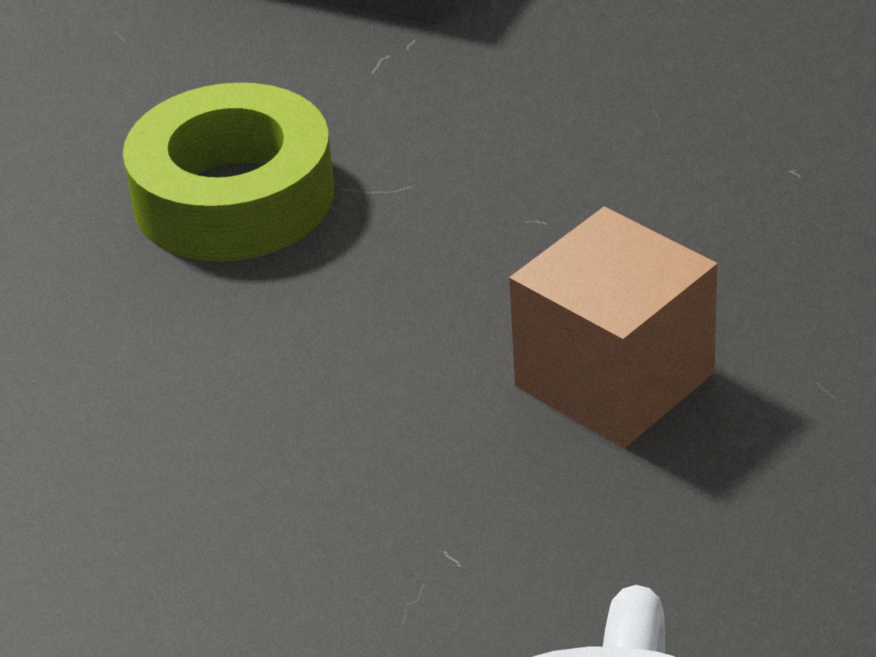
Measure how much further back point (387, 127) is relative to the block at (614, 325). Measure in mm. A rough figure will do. 125 mm.
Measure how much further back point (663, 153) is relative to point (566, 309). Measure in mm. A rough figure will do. 101 mm.
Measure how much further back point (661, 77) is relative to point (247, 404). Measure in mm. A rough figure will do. 96 mm.
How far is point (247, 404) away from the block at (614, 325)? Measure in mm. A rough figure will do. 99 mm.
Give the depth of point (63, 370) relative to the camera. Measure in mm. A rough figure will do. 592 mm.
